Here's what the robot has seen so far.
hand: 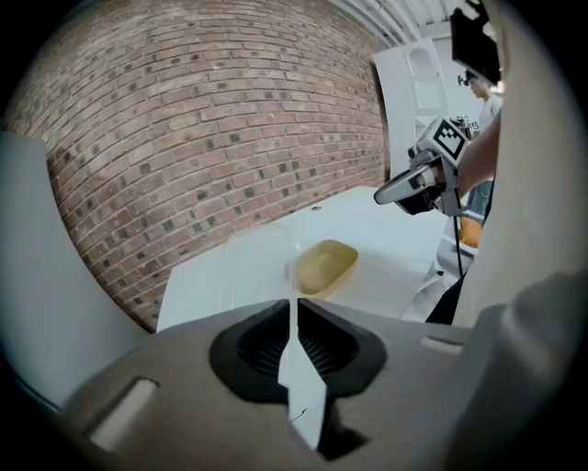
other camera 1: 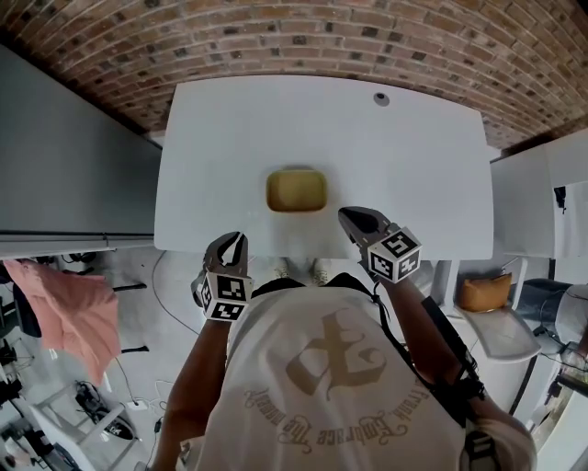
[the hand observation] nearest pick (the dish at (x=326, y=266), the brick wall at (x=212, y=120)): dish
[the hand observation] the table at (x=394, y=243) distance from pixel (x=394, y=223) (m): 0.136
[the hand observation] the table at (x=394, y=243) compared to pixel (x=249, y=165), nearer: table at (x=394, y=243)
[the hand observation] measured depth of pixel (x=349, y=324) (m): 0.065
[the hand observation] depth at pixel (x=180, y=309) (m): 0.293
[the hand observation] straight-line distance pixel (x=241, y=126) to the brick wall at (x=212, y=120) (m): 0.120
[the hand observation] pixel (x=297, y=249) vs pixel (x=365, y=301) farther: pixel (x=297, y=249)
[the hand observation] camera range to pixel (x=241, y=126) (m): 0.468
